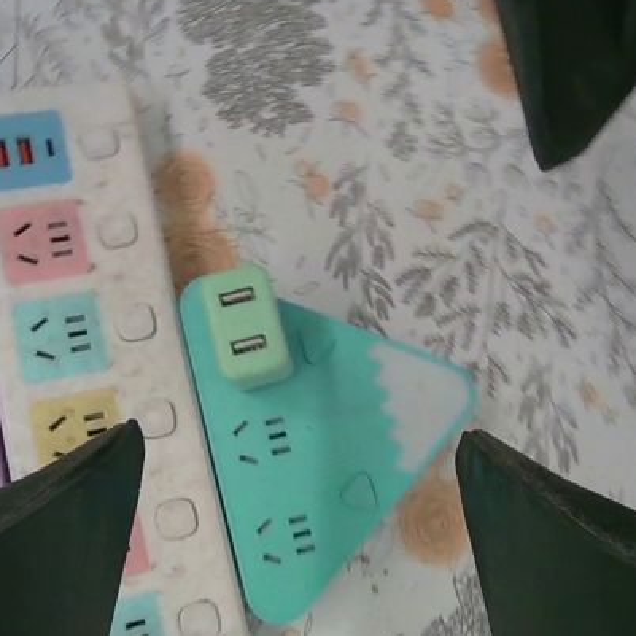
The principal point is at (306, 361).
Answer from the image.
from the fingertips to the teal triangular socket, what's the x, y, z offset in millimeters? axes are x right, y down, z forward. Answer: (18, 23, 116)
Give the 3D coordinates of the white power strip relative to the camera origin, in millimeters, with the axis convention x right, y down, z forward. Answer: (-104, -25, 260)
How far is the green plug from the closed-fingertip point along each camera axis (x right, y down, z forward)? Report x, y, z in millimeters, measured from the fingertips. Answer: (-21, -32, 74)
